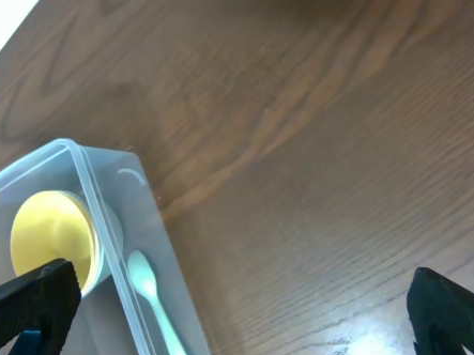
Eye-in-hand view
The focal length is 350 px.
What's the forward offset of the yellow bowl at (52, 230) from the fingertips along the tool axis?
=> Approximately 230 mm
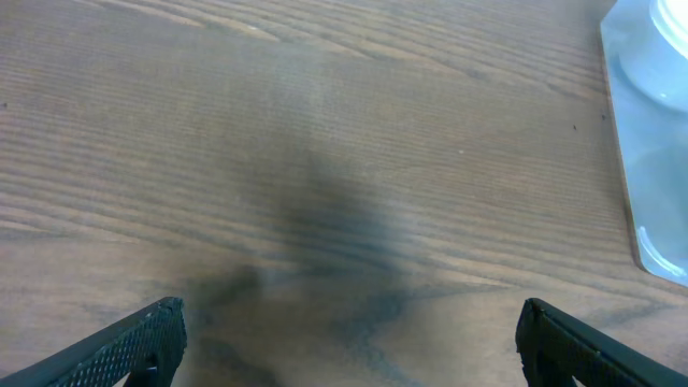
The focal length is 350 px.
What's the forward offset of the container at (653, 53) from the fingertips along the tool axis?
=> Approximately 256 mm
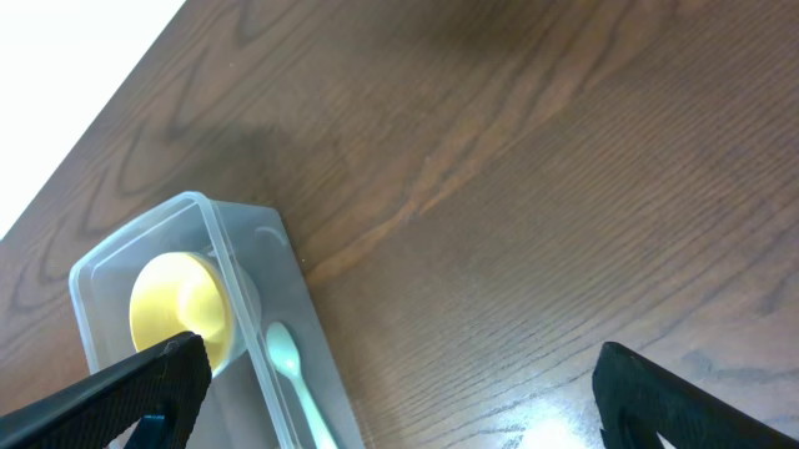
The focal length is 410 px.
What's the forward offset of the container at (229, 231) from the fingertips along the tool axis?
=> Approximately 201 mm
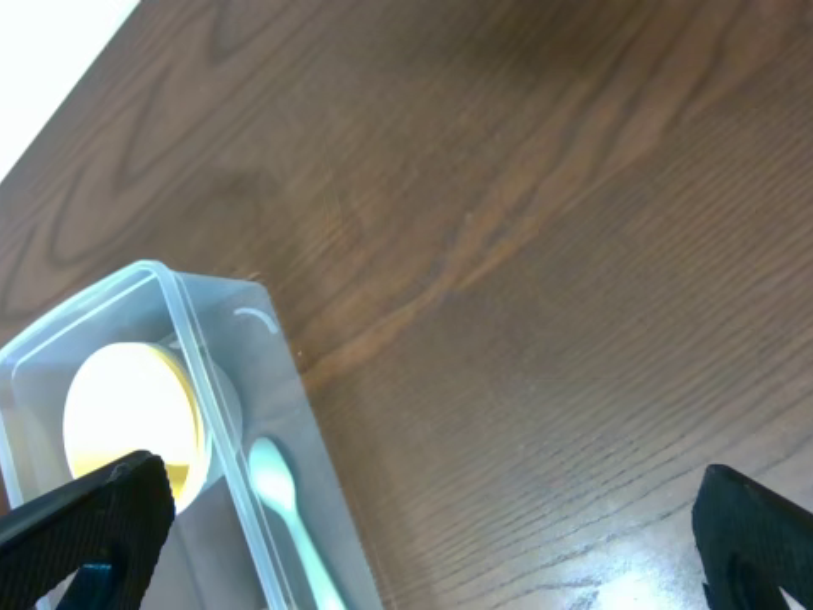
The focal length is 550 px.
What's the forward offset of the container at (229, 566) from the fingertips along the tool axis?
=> Approximately 216 mm
